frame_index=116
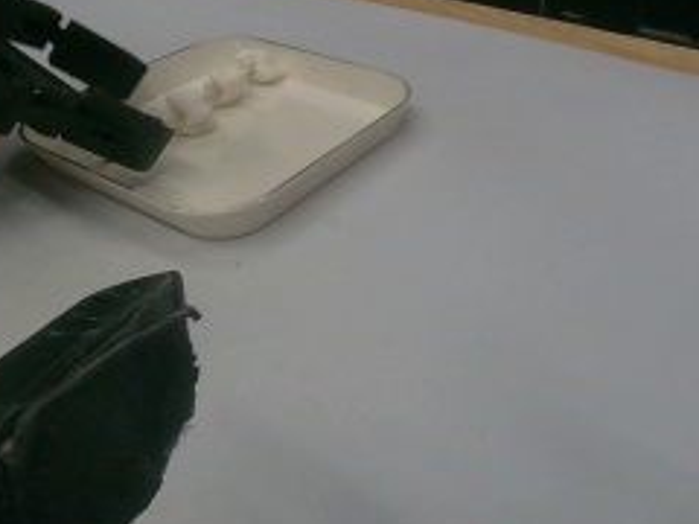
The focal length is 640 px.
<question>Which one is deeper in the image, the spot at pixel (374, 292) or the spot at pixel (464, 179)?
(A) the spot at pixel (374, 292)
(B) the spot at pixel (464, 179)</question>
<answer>B</answer>
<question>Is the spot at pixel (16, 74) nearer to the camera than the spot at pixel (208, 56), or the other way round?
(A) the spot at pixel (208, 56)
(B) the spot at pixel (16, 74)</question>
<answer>B</answer>
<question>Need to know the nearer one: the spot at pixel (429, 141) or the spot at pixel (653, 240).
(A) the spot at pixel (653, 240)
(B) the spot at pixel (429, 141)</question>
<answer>A</answer>
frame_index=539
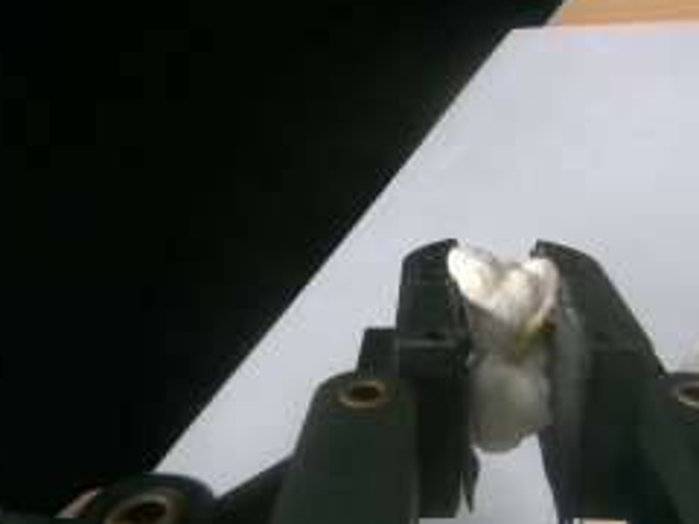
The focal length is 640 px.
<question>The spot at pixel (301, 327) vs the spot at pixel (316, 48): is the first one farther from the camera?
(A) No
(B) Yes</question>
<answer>A</answer>
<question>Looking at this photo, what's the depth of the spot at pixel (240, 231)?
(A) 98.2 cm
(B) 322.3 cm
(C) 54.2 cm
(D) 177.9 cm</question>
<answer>A</answer>
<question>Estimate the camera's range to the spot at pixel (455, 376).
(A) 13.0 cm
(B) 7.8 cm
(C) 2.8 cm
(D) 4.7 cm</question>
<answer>B</answer>
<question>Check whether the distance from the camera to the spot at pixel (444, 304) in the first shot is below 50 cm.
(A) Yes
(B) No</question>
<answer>A</answer>
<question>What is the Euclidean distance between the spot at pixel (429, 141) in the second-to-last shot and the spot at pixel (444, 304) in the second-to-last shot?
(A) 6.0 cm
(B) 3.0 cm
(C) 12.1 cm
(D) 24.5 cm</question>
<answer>C</answer>
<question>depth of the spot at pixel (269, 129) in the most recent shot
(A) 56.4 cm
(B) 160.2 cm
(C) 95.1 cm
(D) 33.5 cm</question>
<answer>C</answer>
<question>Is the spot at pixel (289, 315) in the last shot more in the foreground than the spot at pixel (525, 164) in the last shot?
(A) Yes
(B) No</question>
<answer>B</answer>
